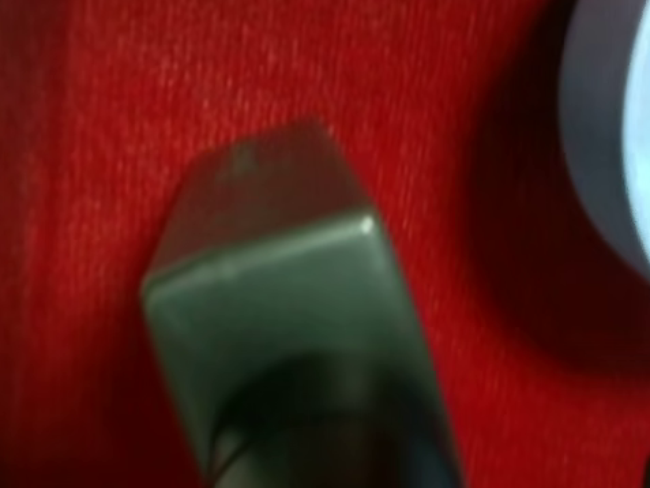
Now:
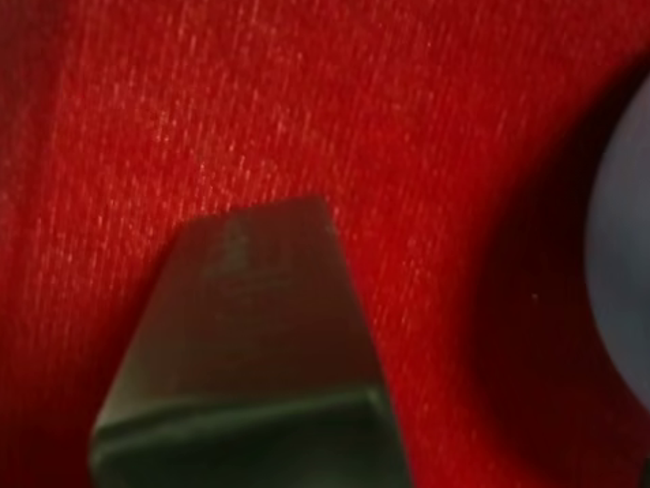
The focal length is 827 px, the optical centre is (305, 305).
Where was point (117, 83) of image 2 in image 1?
[121, 36]
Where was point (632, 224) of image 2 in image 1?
[595, 90]
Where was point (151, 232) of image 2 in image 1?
[167, 171]
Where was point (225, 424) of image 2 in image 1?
[250, 259]
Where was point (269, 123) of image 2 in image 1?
[260, 54]
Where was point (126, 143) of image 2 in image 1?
[133, 91]
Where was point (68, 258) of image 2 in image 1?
[96, 205]
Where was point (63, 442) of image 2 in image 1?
[112, 376]
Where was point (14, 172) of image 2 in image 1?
[37, 132]
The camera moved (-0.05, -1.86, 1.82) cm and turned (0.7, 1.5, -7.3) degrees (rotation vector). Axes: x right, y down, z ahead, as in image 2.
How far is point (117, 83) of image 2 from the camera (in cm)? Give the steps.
Same point in image 1: (121, 36)
Lens distortion: small
Without the rotation = (121, 36) rotated by (-0.7, -1.5, 7.3) degrees = (134, 23)
Parallax in y = 23 - 83 = -60 px
Pixels from centre = 23 - 305 = -282 px
Depth = (focal length * move down - pixels from centre * move ahead) / parallax = (827 * (-1.86) - (-282) * 1.82) / (-60) = (-1538.22 - (-513.24)) / (-60) = -1024.98 / (-60) = 17.1 cm
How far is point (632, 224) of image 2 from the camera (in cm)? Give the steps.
Same point in image 1: (595, 90)
Lens distortion: small
Without the rotation = (595, 90) rotated by (-0.7, -1.5, 7.3) degrees = (594, 139)
Parallax in y = 139 - 224 = -85 px
Pixels from centre = 139 - 305 = -166 px
Depth = (focal length * move down - pixels from centre * move ahead) / parallax = (827 * (-1.86) - (-166) * 1.82) / (-85) = (-1538.22 - (-302.12)) / (-85) = -1236.1 / (-85) = 14.5 cm
